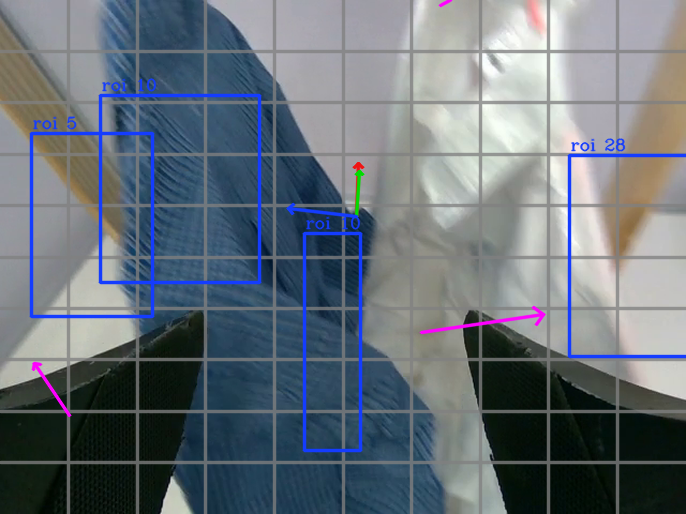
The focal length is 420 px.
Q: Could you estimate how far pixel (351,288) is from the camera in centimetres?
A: ~58.6 cm.
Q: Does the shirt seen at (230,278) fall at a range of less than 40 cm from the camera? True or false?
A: True.
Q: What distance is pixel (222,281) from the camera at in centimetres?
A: ~21.9 cm.
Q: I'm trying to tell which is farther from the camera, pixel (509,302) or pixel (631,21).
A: Pixel (631,21).
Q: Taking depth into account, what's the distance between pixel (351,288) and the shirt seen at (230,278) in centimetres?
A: ~37.2 cm.
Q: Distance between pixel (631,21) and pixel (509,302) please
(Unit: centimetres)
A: ~49.1 cm.
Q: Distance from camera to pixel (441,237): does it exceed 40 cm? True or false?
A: True.
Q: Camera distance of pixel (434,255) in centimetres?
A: ~55.7 cm.
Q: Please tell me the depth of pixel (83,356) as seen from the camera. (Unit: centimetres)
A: ~68.7 cm.
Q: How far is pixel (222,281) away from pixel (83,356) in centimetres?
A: ~61.2 cm.
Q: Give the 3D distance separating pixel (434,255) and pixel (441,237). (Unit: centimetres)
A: ~3.3 cm.
